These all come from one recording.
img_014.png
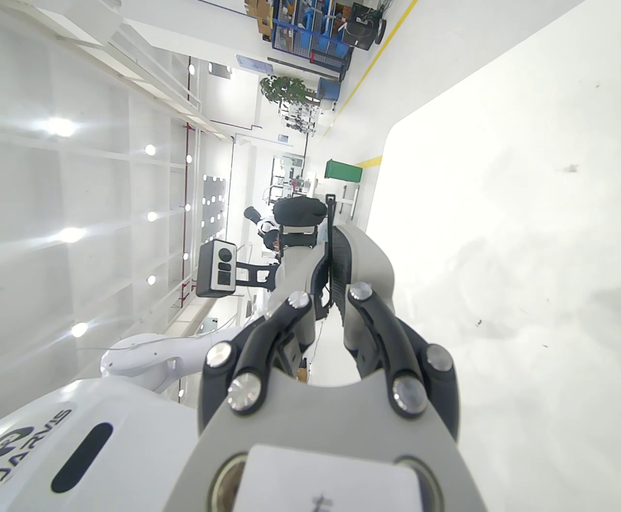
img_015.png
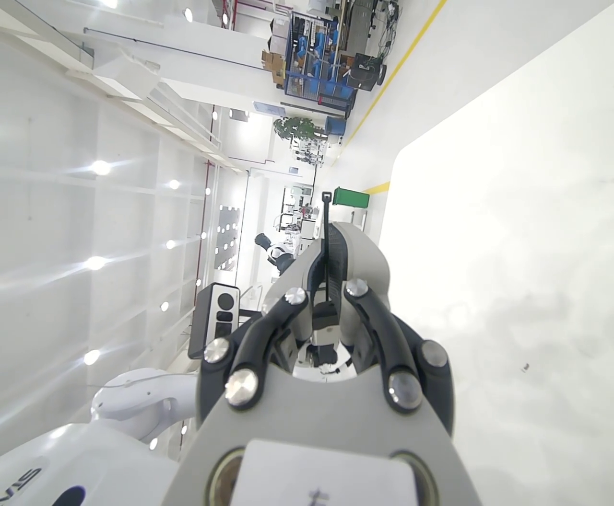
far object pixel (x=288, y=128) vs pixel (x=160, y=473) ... pixel (x=288, y=128)
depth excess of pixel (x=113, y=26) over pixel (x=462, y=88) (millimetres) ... 2262
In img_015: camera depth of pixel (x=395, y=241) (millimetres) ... 573
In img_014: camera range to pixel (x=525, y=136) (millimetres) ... 271
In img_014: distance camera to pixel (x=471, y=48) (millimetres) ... 1298
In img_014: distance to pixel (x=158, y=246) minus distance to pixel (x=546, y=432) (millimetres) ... 5203
